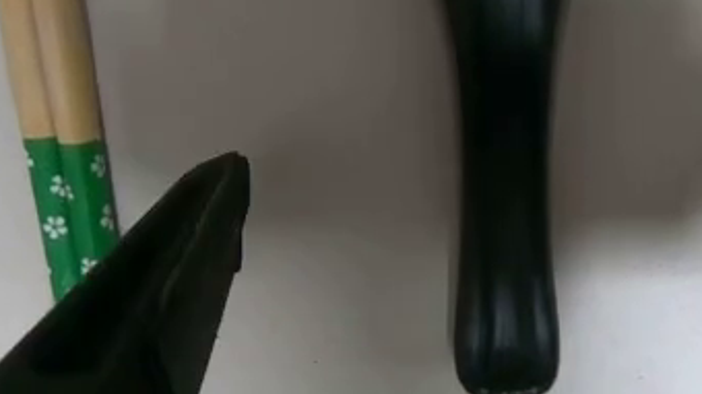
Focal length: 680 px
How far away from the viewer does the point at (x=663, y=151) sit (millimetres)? 137 mm
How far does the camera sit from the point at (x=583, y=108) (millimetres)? 136 mm
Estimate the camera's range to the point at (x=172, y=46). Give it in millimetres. 144 mm
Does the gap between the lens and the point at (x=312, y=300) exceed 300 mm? No
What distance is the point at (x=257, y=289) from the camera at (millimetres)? 156 mm
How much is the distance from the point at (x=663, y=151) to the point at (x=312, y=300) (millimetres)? 85 mm
